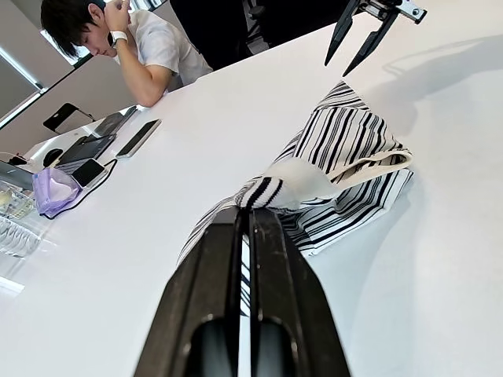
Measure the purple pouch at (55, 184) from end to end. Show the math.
True size ≈ 10.6 cm
Opposite edges: (35, 202), (68, 175)
Apparent size = √((68 − 35)² + (202 − 175)²) = 43 px
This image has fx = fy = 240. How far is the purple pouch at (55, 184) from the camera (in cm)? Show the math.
Depth = focal length × true size ÷ apparent size = 240 × 10.6 ÷ 43 = 59.2 cm
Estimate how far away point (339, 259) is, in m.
0.216
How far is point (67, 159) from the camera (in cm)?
93.7
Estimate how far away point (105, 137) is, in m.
0.893
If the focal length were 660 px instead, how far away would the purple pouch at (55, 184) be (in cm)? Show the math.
Depth = focal length × true size ÷ apparent size = 660 × 10.6 ÷ 43 = 162.7 cm
